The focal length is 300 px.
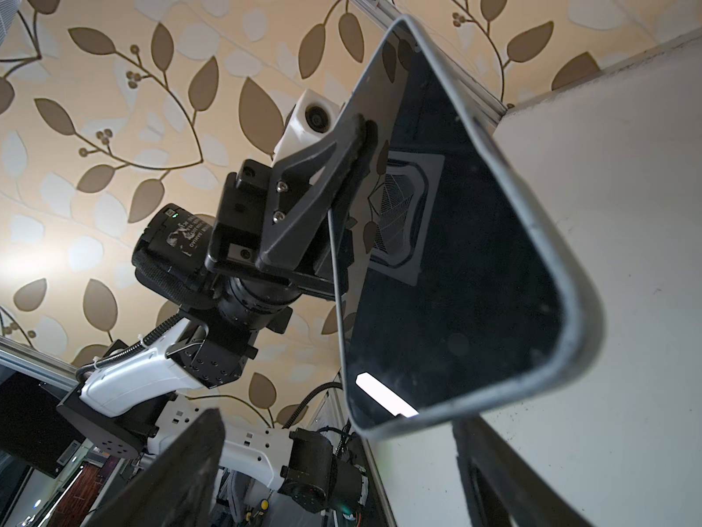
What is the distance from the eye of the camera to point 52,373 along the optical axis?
2.043 ft

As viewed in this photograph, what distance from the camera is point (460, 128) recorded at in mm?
82

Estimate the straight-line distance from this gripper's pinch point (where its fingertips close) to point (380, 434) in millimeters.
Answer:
19

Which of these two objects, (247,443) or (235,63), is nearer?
(247,443)

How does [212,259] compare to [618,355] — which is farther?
[618,355]

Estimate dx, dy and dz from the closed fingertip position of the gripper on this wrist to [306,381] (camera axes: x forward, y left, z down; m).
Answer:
(0.696, 0.117, 0.247)

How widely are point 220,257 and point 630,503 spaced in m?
0.354

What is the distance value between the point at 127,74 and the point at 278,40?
1.062 feet

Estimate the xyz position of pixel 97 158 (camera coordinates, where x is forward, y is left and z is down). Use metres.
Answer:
(0.586, 0.537, -0.206)

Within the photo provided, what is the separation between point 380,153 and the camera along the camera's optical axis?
0.425 feet

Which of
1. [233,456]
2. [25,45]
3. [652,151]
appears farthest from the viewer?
[25,45]

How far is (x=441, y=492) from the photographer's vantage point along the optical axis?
15.04 inches

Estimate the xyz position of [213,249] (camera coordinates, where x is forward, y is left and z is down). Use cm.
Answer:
(18.9, 9.1, -0.9)

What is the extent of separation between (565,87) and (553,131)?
108mm

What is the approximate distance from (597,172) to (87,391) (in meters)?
0.715

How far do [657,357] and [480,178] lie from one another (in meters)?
0.319

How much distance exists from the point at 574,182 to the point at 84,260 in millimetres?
926

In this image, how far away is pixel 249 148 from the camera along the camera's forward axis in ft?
2.154

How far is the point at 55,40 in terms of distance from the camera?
53.5 centimetres

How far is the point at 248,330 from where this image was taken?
0.285m

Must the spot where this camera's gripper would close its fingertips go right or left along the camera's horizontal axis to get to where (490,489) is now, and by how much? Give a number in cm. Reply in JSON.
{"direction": "right", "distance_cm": 4.0}

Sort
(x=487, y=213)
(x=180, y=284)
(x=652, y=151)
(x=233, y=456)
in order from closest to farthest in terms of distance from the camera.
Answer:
1. (x=487, y=213)
2. (x=180, y=284)
3. (x=652, y=151)
4. (x=233, y=456)

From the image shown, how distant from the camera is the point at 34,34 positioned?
525 millimetres

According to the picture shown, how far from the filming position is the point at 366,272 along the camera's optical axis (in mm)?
112

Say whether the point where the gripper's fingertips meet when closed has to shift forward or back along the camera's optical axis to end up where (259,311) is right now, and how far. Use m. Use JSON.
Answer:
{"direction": "forward", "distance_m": 0.163}

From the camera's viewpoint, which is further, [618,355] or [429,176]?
[618,355]

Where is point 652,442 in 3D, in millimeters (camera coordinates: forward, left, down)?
(249, -236, 132)
